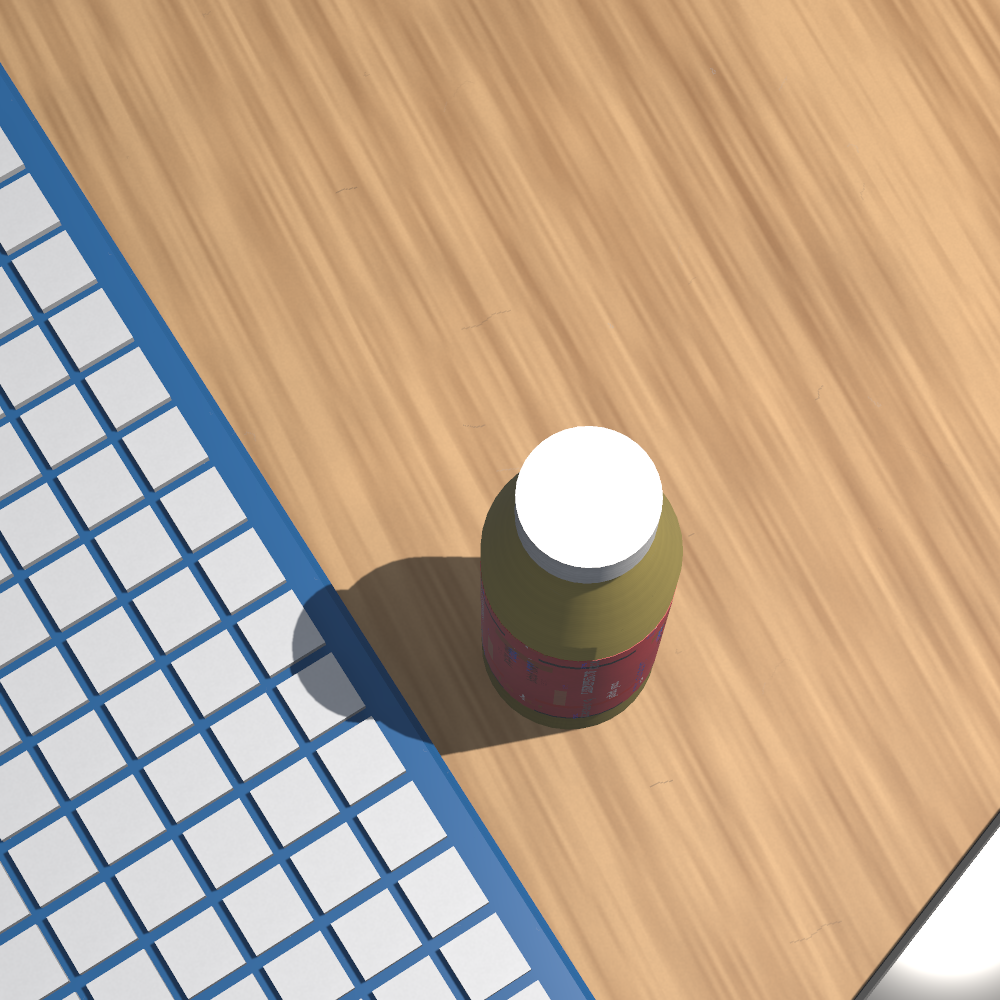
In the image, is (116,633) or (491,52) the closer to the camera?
(116,633)

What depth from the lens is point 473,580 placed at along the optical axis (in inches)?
25.44

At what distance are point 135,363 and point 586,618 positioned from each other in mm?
168

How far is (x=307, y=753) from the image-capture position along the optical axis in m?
0.620

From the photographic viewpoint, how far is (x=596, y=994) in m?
0.618

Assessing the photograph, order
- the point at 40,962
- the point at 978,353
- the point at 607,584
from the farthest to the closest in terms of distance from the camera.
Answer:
the point at 978,353
the point at 40,962
the point at 607,584

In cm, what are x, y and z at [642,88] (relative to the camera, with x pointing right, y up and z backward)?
(3.9, 11.2, -68.4)

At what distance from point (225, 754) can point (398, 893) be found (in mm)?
55

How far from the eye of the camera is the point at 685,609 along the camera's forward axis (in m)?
0.644

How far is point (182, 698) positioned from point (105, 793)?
0.030m

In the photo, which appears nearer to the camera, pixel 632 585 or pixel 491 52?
pixel 632 585

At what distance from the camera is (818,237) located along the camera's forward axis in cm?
67.3

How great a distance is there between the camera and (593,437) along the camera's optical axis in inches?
20.22

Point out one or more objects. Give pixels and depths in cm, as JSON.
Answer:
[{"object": "bottle", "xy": [577, 578], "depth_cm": 51.5}]

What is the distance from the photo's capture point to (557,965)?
60.6 centimetres

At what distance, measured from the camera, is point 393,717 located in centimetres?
62.2

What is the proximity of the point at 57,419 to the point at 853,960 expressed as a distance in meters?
0.242

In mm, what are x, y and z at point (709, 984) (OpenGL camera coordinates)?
(52, -119, -619)
